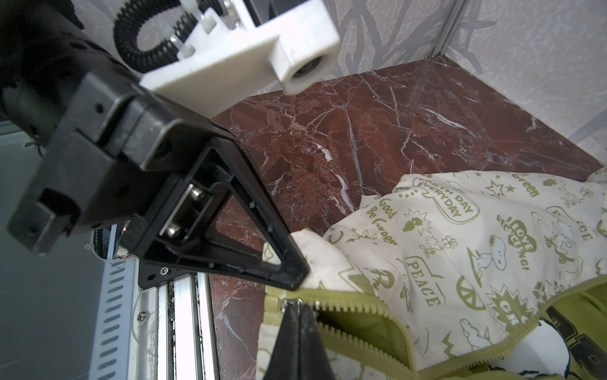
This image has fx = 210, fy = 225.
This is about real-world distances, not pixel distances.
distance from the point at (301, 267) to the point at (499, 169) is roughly 460 mm
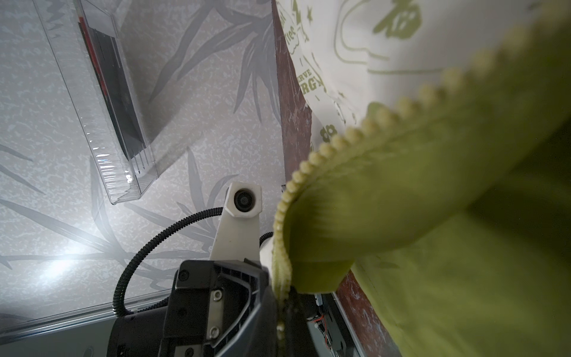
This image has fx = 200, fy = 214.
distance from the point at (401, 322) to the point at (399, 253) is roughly 49 mm
